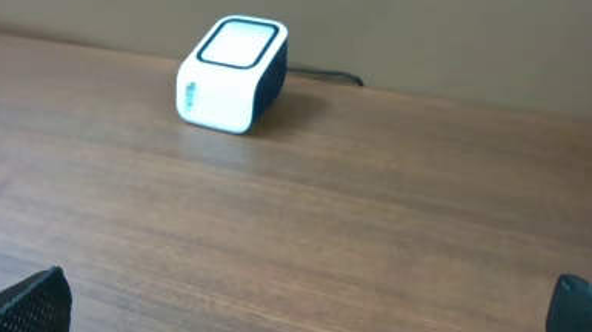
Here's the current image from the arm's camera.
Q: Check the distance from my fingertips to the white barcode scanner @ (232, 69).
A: about 424 mm
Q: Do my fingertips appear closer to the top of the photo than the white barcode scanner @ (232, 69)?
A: no
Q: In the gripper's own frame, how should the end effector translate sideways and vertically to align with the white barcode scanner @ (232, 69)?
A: 80 mm left and 97 mm down
